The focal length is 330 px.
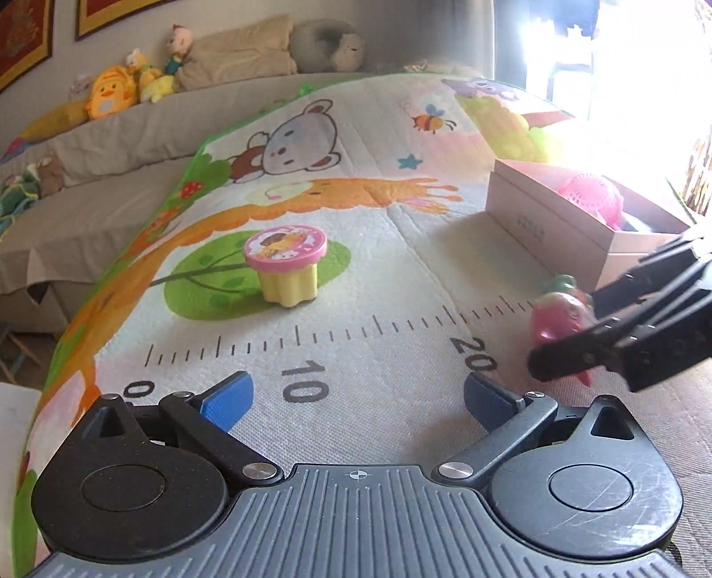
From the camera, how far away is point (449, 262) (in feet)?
0.911

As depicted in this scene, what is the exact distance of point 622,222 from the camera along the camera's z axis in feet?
0.890

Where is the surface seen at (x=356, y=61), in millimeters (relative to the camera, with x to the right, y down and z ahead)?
(-1, -932, 1095)

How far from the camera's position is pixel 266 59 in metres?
0.999

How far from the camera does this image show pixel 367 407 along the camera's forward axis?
6.15 inches

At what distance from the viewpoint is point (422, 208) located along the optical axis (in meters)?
0.370

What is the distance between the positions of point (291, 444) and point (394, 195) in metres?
0.345

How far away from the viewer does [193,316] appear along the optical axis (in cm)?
21.5

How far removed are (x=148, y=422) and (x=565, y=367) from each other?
159mm

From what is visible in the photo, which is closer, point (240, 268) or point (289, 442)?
point (289, 442)

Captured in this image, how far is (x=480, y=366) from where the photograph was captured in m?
0.180

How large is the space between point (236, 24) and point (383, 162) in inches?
45.08

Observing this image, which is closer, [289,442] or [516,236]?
[289,442]

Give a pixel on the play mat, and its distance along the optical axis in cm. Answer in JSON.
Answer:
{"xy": [356, 311], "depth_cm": 22.2}

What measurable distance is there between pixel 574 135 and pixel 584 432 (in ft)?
2.170

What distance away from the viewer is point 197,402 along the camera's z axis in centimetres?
9.4

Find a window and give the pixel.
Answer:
[623, 66]

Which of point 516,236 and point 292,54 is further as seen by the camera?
point 292,54

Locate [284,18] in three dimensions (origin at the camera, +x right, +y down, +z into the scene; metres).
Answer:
(-0.297, -1.132, 0.991)

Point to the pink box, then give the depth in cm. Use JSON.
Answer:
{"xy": [547, 222], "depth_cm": 25.3}
